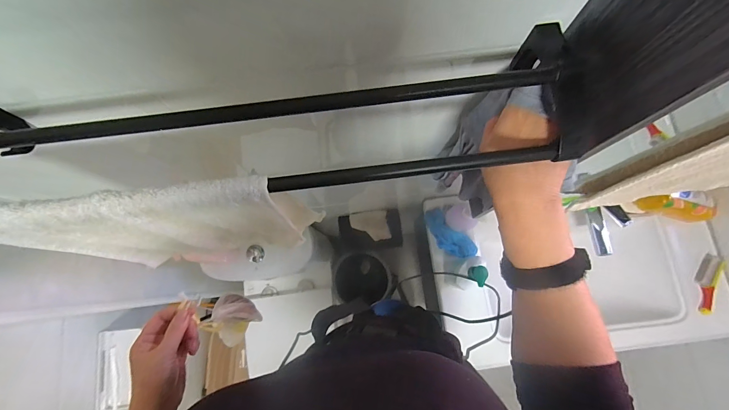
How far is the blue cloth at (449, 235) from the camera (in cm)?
94.6
